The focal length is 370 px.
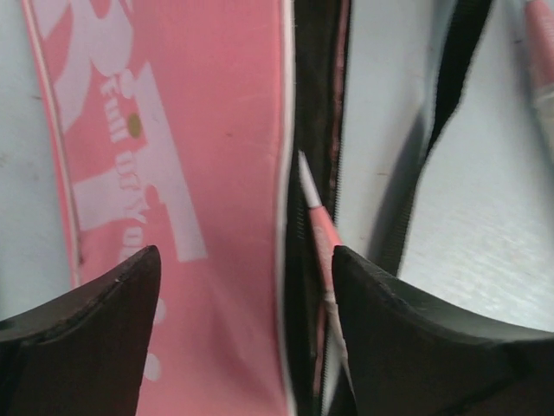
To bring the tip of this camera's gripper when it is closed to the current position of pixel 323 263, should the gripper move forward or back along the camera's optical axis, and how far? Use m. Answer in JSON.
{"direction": "forward", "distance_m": 0.067}

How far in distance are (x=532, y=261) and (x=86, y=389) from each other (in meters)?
0.232

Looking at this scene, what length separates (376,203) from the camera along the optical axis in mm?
223

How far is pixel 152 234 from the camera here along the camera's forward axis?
0.635 ft

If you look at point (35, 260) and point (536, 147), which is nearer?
point (536, 147)

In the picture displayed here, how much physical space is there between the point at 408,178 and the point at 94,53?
0.648 feet

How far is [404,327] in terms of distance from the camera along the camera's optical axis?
0.270ft

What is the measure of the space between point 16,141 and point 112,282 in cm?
20.3

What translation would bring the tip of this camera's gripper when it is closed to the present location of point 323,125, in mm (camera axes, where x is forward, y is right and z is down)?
(75, 39, -67)

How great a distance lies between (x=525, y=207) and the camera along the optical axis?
218 millimetres

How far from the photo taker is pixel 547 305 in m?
0.218

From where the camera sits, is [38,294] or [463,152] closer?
[463,152]

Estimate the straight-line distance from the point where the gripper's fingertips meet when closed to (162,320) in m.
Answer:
0.078

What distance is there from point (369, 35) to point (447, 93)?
0.183ft

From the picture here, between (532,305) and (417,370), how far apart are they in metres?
0.184

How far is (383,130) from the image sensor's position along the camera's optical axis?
22.2 cm

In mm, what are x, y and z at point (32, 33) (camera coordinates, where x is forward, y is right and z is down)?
(230, -160, -114)

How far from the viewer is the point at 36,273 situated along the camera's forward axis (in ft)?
0.790

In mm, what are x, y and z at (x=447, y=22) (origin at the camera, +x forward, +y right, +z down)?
(218, 97, -105)

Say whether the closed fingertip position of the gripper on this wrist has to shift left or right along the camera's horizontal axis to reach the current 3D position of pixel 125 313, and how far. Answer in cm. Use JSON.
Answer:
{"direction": "left", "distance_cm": 3.1}

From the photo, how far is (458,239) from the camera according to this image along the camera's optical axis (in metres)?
0.221

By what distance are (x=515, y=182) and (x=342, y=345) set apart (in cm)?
13.5

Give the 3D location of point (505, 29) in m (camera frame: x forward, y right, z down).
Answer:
(0.216, 0.127, -0.099)

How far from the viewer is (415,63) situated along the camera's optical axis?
220mm
